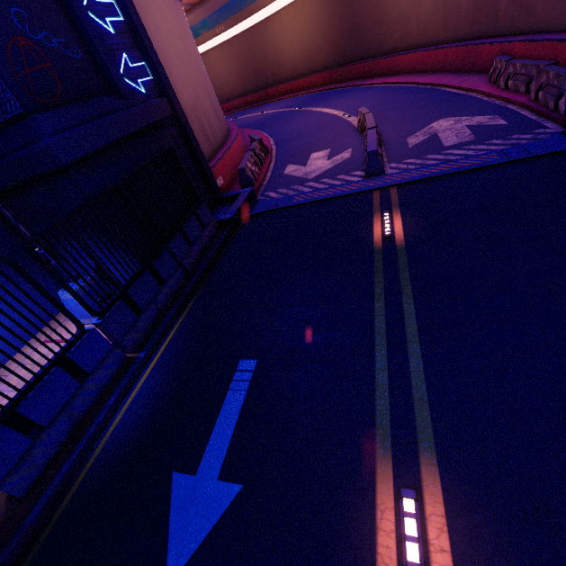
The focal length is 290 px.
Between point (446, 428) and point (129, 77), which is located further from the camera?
point (129, 77)

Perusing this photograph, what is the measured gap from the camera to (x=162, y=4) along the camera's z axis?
38.1ft

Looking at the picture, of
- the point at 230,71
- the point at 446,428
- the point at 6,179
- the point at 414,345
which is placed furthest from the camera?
the point at 230,71

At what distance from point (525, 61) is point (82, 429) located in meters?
17.4

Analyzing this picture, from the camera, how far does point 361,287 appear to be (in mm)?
5778

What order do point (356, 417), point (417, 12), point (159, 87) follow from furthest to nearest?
point (417, 12) → point (159, 87) → point (356, 417)

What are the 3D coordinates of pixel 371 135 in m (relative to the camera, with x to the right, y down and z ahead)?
(3.14, -5.26, 10.27)

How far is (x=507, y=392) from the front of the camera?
3.56 metres

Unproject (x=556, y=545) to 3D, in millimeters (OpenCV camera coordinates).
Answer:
(2398, 2305, 2541)

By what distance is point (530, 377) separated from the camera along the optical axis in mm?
3609

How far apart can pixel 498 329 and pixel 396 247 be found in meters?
2.72

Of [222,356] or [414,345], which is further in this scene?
[222,356]

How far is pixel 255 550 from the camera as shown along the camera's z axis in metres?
3.16

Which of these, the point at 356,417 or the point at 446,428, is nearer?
the point at 446,428

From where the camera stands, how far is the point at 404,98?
53.8ft

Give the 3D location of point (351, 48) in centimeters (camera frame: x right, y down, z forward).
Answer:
(626, -2153, 2641)

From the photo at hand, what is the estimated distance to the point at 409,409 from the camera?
12.3 feet

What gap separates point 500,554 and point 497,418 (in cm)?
128

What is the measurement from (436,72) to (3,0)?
21.3 meters

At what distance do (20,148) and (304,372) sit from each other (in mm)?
7465

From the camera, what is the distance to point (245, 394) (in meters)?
4.71

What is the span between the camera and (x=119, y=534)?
3.70 m

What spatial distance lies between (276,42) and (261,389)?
135ft
